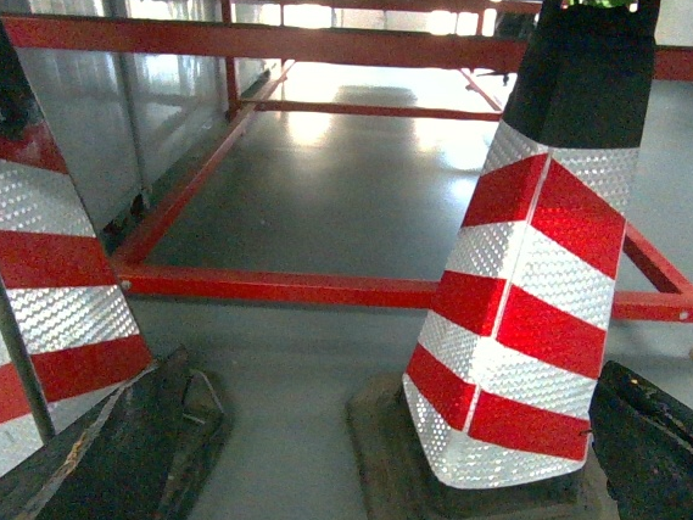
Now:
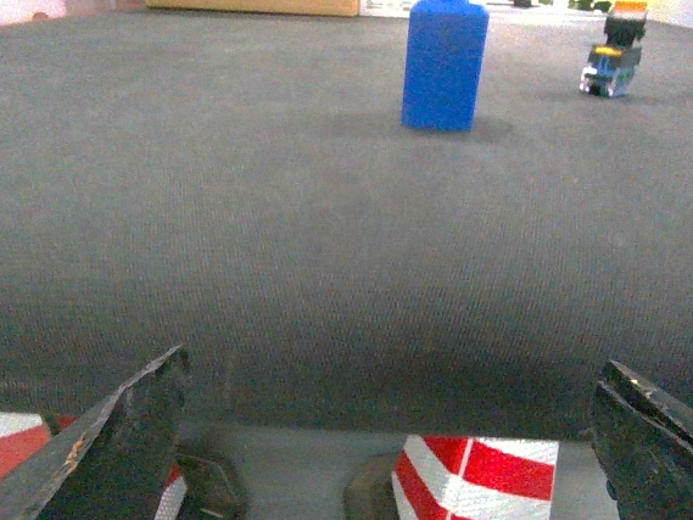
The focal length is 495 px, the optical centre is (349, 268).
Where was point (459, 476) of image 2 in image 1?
[492, 338]
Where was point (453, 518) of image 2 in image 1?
[482, 394]
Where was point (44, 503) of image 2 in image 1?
on the gripper
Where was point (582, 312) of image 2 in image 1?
out of view
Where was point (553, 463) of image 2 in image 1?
[606, 324]
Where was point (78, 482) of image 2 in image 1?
on the gripper
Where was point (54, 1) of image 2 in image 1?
out of view
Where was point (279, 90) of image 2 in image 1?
out of view
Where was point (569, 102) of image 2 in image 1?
out of view
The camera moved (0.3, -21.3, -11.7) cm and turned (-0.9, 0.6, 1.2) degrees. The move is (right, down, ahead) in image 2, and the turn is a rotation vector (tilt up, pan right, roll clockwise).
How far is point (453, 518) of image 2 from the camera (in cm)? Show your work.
Same point in image 1: (482, 394)
Lens distortion: small
With the camera's turn undone = (482, 394) rotated by (0.9, -0.6, -1.2) degrees = (478, 383)
Disparity in y = 383 − 518 = -135 px
Pixels from centre = 383 − 268 = 115 px
Depth = (focal length × move down − pixels from centre × move ahead) ÷ disparity = (495 × (-21.3) − 115 × (-11.7)) ÷ (-135) = (-10543.5 − (-1345.5)) ÷ (-135) = -9198 ÷ (-135) = 68.1 cm
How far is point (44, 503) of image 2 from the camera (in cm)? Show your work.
Same point in image 1: it moves with the camera, so can't triangulate
Depth ≈ 6.2 cm
